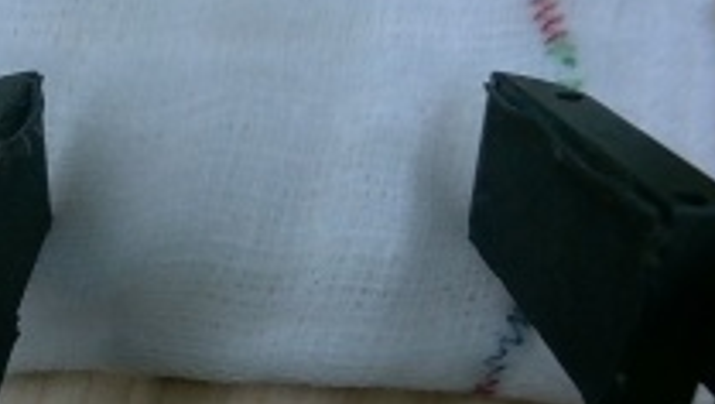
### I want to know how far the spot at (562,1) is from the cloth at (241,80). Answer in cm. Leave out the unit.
5

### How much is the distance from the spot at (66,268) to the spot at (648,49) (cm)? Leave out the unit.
9

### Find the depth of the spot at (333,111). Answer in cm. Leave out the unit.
11

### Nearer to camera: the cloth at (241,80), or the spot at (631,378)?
spot at (631,378)

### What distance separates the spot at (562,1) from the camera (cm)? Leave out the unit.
12

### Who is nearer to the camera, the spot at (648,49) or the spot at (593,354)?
spot at (593,354)

